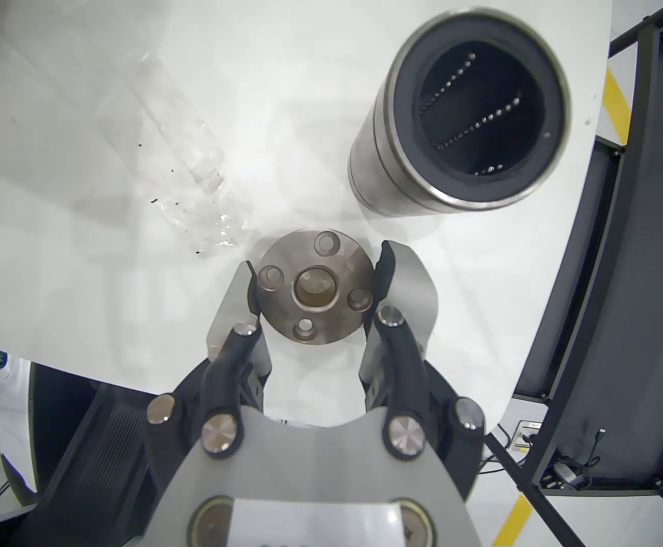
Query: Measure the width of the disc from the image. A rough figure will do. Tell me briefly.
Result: About 0.05 meters across.
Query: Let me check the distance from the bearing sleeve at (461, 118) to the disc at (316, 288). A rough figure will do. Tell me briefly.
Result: Just about 0.09 meters.
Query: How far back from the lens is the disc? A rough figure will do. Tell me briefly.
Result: 0.11 meters.
